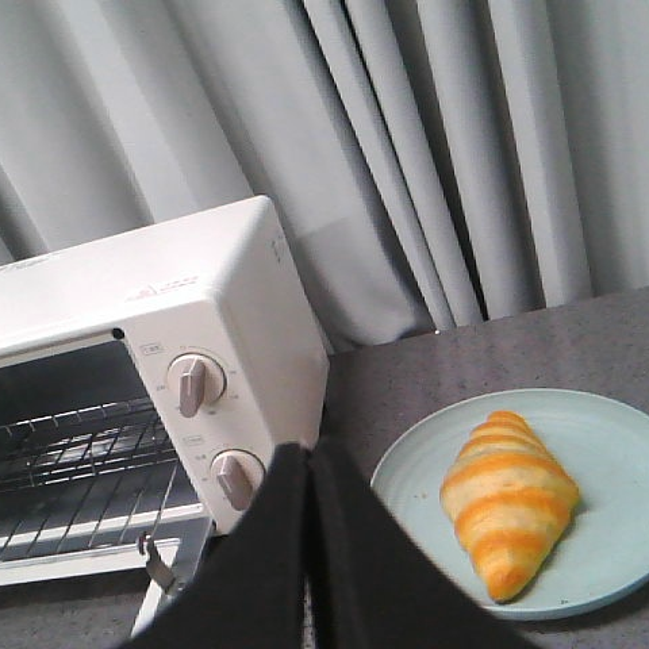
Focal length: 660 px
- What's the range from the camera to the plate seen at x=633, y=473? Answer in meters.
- Estimated at 0.426 m.
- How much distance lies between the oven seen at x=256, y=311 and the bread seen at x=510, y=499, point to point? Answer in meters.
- I get 0.196 m.
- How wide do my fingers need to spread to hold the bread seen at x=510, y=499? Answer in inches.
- The bread seen at x=510, y=499: about 3.0 in.
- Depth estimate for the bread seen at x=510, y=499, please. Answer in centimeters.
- Maybe 39.0 cm.
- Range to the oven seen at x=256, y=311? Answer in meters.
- It's about 0.443 m away.
